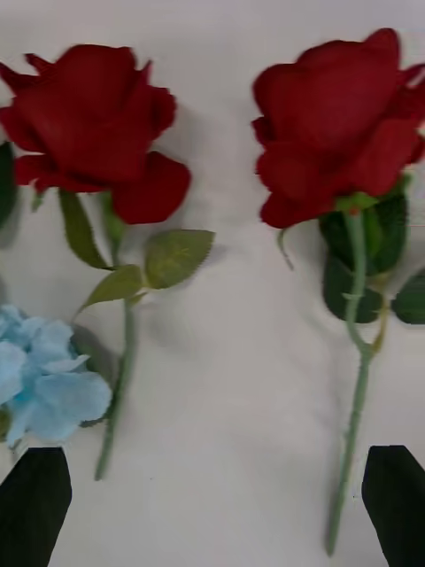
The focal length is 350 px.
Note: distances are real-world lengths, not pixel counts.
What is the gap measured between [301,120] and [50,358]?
19.7 cm

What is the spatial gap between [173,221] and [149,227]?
0.059 ft

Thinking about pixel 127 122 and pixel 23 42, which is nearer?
pixel 127 122

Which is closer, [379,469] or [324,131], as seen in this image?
[379,469]

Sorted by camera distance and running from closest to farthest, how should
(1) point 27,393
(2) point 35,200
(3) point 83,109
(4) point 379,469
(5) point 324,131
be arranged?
(4) point 379,469 < (5) point 324,131 < (3) point 83,109 < (2) point 35,200 < (1) point 27,393

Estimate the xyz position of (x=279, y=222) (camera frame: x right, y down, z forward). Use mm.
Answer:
(34, -29, 165)

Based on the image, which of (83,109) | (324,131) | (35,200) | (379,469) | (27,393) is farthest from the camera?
(27,393)

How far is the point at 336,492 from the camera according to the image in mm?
234

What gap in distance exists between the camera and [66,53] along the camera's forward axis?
0.486ft

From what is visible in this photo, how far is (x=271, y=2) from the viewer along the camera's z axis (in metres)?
0.178

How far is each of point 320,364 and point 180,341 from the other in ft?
0.304

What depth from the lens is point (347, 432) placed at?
0.222 meters

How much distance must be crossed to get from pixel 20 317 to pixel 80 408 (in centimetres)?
8.9

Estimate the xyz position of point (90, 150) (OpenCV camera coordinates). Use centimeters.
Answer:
(-5.4, -6.2, 16.1)

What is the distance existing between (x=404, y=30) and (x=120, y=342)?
0.244m

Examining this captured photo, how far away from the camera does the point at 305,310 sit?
211mm

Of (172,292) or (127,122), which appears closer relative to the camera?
(127,122)

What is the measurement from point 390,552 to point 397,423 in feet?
0.480

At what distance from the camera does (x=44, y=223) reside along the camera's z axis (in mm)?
248

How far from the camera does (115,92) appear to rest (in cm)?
15.6

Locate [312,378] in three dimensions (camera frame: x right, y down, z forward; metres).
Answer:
(0.066, 0.060, 0.220)

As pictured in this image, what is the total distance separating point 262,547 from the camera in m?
0.263

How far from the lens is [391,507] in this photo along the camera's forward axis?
8.6cm
